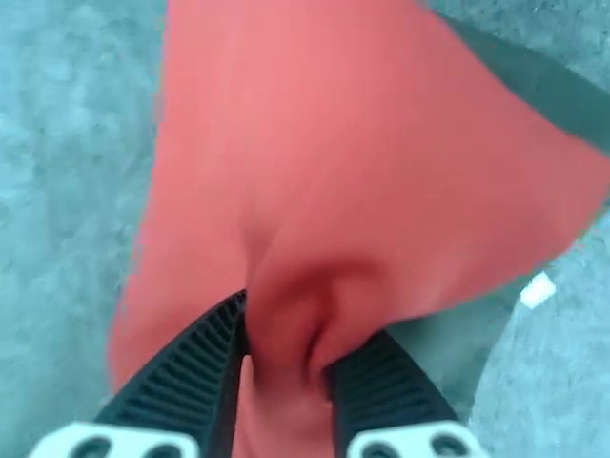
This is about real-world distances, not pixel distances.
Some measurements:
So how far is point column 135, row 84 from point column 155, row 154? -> ~2.9 cm.
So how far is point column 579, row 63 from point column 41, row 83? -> ~22.6 cm.
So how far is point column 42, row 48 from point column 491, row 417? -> ~28.7 cm.
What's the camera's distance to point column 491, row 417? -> ~24.9 cm.
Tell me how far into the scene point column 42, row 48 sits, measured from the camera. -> ~16.9 cm.
